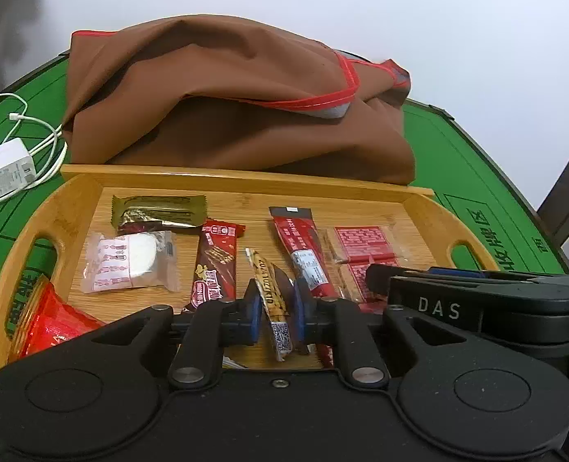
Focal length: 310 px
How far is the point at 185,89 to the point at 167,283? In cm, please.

They're about 13.2 cm apart.

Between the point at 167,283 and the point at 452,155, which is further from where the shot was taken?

The point at 452,155, I'd say.

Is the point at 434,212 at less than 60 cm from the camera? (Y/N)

Y

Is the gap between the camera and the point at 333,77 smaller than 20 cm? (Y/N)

N

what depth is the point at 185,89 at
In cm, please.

Looks like 19.0 cm.

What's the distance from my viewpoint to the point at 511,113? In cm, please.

I'd say 70.6 cm.

